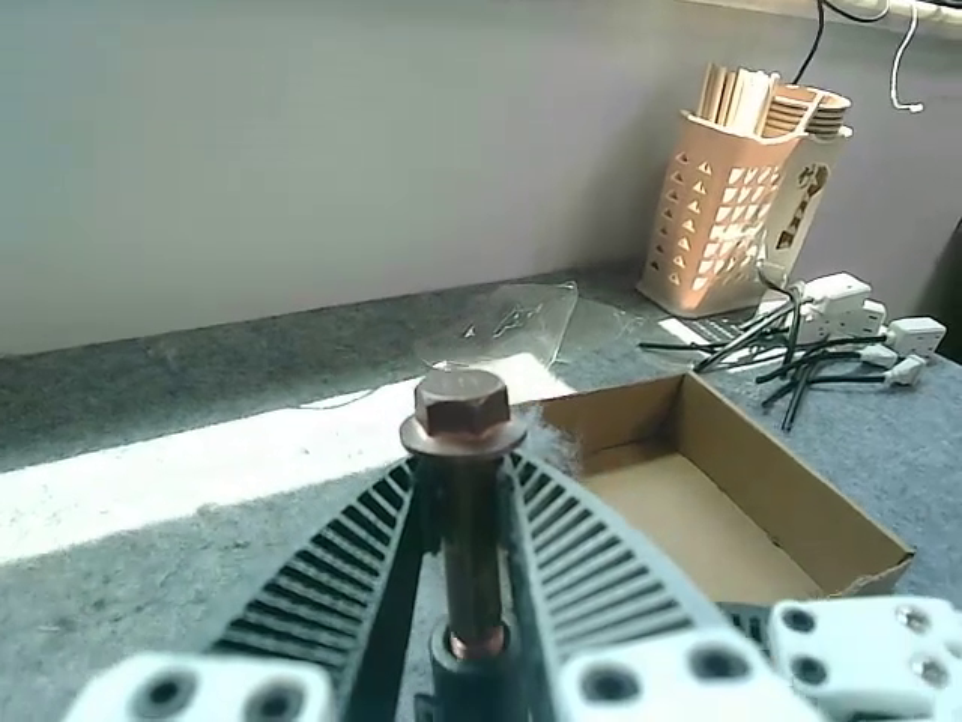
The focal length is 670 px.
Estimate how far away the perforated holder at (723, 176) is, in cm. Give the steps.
Real size ≈ 15.3 cm
Opposite edges: (694, 316), (737, 134)
Apparent size = √((737 − 694)² + (316 − 134)²) = 187 px
Depth = focal length × real size / apparent size = 670 × 15.3 / 187 = 54.8 cm
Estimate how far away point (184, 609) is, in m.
0.286
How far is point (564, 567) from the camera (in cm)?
9.5
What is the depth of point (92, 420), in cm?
37.9
